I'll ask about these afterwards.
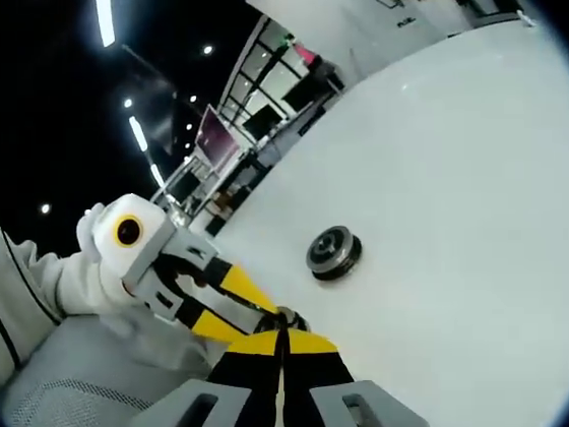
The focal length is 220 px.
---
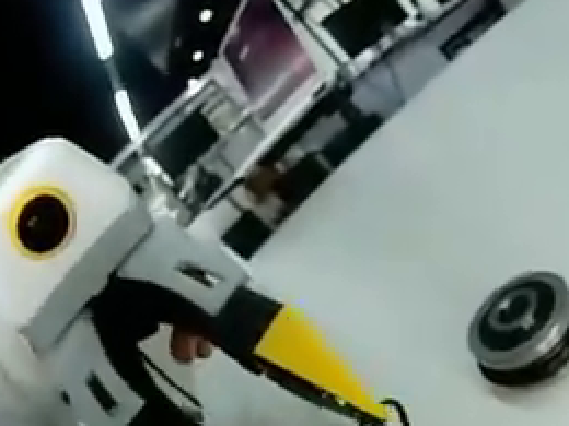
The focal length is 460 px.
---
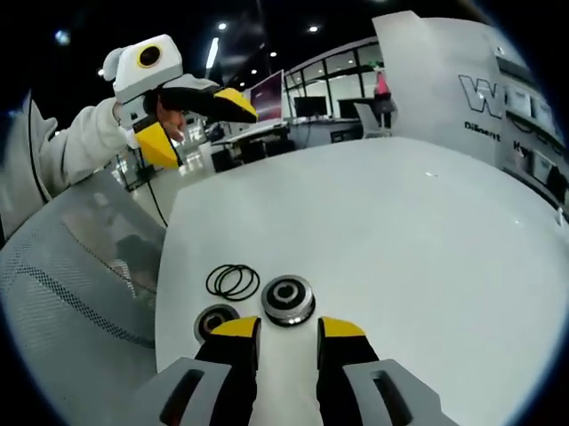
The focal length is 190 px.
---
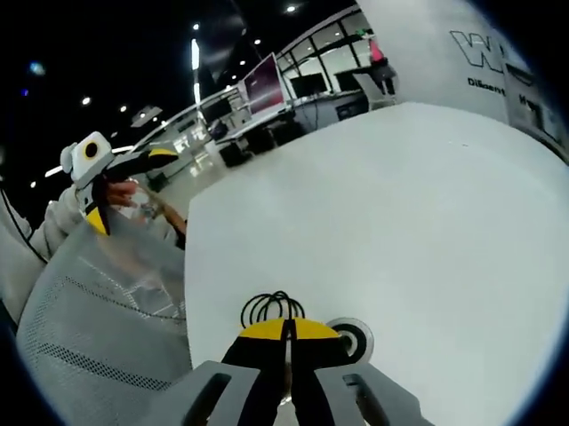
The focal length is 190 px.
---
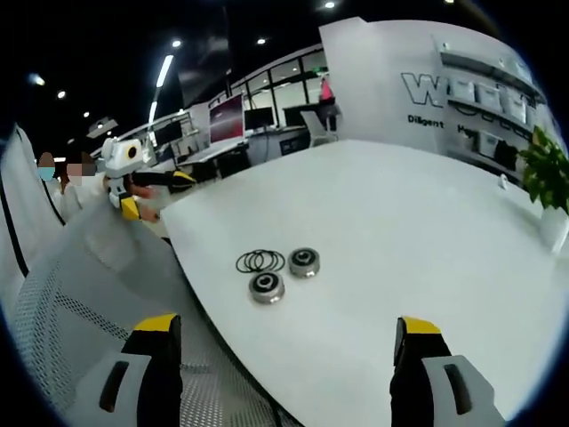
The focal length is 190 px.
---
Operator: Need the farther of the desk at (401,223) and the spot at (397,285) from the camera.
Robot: desk at (401,223)
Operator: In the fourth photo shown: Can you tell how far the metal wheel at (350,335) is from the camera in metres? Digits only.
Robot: 0.10
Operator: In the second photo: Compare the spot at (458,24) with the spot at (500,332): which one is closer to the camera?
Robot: spot at (500,332)
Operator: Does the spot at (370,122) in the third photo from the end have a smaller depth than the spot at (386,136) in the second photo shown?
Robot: no
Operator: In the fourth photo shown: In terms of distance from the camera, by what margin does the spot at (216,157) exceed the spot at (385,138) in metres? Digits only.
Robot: 3.18
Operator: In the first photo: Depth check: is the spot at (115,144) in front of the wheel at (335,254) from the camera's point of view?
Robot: no
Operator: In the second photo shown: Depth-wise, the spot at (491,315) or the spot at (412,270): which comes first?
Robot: spot at (491,315)
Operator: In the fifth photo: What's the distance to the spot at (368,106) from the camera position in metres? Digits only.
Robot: 1.88
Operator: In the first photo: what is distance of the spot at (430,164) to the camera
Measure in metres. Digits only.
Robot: 0.16
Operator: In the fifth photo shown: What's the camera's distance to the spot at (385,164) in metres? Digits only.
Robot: 0.59
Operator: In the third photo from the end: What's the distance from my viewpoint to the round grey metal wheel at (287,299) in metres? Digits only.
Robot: 0.14
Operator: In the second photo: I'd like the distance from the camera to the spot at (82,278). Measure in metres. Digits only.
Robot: 0.17
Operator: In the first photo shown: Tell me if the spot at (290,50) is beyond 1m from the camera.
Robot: yes
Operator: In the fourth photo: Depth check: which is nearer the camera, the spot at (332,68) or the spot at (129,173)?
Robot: spot at (129,173)
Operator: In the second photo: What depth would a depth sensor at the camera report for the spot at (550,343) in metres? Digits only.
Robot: 0.12
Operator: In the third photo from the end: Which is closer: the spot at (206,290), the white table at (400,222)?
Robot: spot at (206,290)
